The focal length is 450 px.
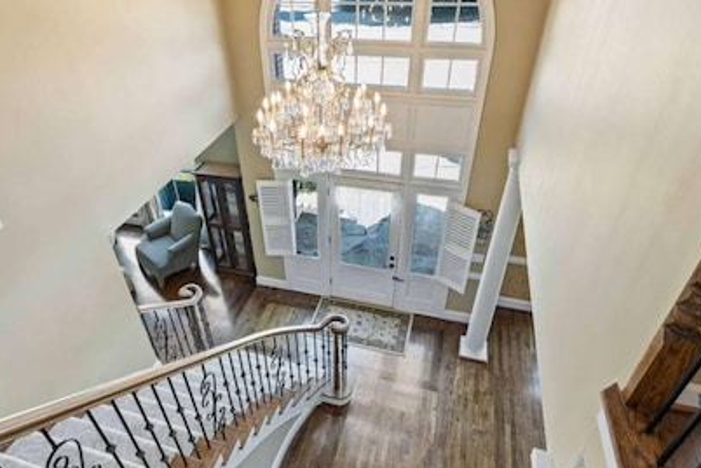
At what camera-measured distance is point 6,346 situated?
103 inches

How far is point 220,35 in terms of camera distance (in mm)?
4665

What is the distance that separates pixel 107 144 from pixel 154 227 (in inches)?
161

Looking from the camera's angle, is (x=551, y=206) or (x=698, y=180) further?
(x=551, y=206)

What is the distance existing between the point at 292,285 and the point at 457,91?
3500 millimetres

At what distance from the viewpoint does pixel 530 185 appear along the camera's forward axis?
3.72m

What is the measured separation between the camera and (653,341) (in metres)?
1.30

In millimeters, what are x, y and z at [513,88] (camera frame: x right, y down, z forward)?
(1581, -1435, 4601)

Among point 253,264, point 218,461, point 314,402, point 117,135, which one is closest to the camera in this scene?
point 218,461

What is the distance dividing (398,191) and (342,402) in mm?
2484

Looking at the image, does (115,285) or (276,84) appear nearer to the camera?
(115,285)

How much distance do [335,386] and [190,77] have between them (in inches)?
135

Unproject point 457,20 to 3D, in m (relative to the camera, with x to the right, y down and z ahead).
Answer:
(1.01, -2.06, 4.46)

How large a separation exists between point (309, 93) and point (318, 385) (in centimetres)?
298

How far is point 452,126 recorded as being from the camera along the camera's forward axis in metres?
4.98

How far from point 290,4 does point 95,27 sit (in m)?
2.13

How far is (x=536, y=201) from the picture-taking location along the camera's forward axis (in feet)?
11.2

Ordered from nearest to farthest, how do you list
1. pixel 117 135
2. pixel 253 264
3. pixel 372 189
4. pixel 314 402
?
pixel 117 135 → pixel 314 402 → pixel 372 189 → pixel 253 264

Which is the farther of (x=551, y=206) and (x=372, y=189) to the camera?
(x=372, y=189)

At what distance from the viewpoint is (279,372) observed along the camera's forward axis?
395cm

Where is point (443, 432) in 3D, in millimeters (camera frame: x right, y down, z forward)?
(917, 1992, 4666)

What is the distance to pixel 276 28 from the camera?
4.74 meters

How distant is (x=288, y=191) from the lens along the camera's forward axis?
575 centimetres
